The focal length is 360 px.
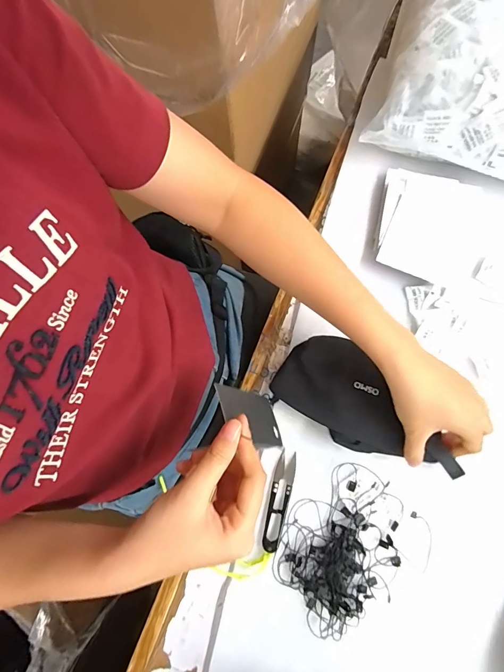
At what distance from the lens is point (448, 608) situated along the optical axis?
372 mm

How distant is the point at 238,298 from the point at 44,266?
1.049 feet

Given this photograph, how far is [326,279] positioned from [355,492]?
237 mm

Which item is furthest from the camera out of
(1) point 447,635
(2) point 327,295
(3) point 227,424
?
(1) point 447,635

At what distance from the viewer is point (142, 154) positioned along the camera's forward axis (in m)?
0.241

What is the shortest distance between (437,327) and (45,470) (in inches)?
16.60

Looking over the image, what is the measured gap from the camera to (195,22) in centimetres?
37.7

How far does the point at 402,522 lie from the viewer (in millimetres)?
390

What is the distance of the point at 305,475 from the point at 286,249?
24.7 cm

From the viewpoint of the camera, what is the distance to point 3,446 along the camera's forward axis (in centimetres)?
21.4

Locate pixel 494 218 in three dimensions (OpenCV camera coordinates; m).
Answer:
(0.305, -0.148, 0.453)

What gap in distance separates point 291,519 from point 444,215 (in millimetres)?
405

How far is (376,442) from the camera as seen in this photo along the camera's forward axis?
0.370m

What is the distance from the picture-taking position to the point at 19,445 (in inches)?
8.76

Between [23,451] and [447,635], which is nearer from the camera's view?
[23,451]

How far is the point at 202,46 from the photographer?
395 millimetres

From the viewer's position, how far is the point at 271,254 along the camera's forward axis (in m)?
0.338

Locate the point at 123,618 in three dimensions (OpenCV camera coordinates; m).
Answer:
(-0.324, 0.712, 0.907)

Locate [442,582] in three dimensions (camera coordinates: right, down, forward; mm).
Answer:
(198, 257, 375)

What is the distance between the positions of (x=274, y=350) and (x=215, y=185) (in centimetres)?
20.8

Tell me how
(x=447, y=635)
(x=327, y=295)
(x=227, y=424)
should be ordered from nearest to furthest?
(x=227, y=424)
(x=327, y=295)
(x=447, y=635)

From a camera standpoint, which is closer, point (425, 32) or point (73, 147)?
point (73, 147)

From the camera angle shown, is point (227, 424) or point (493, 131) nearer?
point (227, 424)
